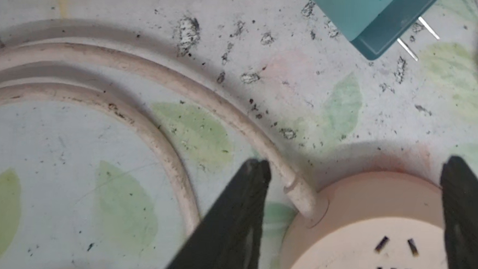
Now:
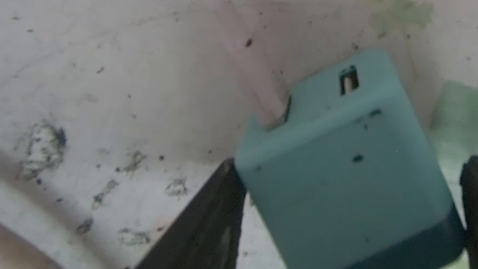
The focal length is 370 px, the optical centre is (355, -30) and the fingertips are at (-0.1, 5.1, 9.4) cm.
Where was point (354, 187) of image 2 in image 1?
out of view
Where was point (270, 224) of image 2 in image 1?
[324, 9]
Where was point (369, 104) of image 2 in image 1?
out of view
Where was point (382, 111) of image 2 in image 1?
out of view
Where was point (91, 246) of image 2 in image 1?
[228, 89]
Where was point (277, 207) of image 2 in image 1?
out of view
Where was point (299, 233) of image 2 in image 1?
[342, 7]
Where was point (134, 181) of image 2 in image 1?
[241, 41]
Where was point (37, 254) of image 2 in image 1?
[202, 86]
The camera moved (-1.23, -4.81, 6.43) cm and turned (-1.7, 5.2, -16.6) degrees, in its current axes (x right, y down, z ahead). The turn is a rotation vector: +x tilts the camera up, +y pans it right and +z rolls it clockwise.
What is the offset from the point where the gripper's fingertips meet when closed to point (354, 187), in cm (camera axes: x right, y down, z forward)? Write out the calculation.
In image 1: out of view, so can't triangulate
Depth by eye ≈ 7.9 cm
Right of the camera ≈ 0.0 cm
Down from the camera ≈ 4.3 cm
From the fingertips = (right, down, depth) - fingertips = (0.0, 4.3, 7.9) - (-0.1, 5.1, 9.4) = (0.1, -0.8, -1.5) cm
Between the fingers? maybe
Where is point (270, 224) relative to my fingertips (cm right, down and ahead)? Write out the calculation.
In image 1: (324, 9)
Lens distortion: small
With the camera's turn undone = (324, 9) rotated by (1.7, -5.2, 16.6) degrees = (282, -17)
Shift in y = -17 - 224 = -241 px
Pixels from centre = -17 - (-30) = 13 px
Depth = (focal length × move down - pixels from centre × move ahead) / shift = (370 × (-4.81) - 13 × 6.43) / (-241) = (-1779.7 - 83.59) / (-241) = -1863.29 / (-241) = 7.7 cm
Right of the camera ≈ -1.8 cm
Down from the camera ≈ 5.0 cm
From the fingertips = (right, down, depth) - fingertips = (-1.8, 5.0, 7.7) - (-0.1, 5.1, 9.4) = (-1.7, -0.1, -1.7) cm
Between the fingers? yes
